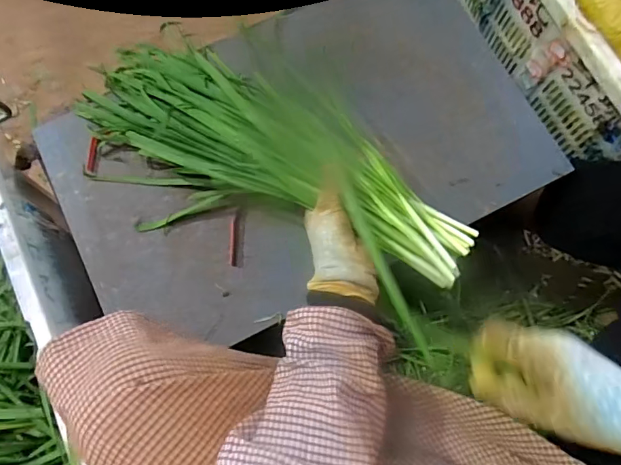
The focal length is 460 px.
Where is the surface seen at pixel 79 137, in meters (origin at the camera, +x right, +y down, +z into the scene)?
(-0.304, -0.125, 0.598)

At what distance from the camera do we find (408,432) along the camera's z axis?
46.3 cm

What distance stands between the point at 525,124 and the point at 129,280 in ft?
1.743

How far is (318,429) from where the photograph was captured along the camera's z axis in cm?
36.4

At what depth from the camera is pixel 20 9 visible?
3.507 feet

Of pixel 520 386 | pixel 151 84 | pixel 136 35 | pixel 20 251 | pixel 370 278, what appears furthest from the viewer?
pixel 136 35

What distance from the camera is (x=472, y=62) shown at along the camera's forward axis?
2.040ft

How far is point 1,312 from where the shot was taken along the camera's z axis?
54.8 cm

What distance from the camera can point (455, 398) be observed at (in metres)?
0.451

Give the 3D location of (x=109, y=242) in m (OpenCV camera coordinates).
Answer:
(-0.246, 0.012, 0.558)

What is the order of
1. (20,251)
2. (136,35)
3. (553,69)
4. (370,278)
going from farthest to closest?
(136,35), (553,69), (20,251), (370,278)

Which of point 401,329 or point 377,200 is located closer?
point 377,200

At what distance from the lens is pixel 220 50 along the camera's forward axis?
62.6 centimetres

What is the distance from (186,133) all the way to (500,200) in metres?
0.390

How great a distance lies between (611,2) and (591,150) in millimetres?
187

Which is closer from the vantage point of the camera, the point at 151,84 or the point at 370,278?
the point at 370,278

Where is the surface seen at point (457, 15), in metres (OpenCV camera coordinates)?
(0.196, -0.291, 0.628)

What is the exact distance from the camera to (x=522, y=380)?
1.165 feet

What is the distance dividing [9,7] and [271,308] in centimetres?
104.9

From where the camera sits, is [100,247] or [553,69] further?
[553,69]

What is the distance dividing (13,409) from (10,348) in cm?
8.7

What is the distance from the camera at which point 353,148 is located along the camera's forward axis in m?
0.481

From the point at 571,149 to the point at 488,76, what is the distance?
191 millimetres
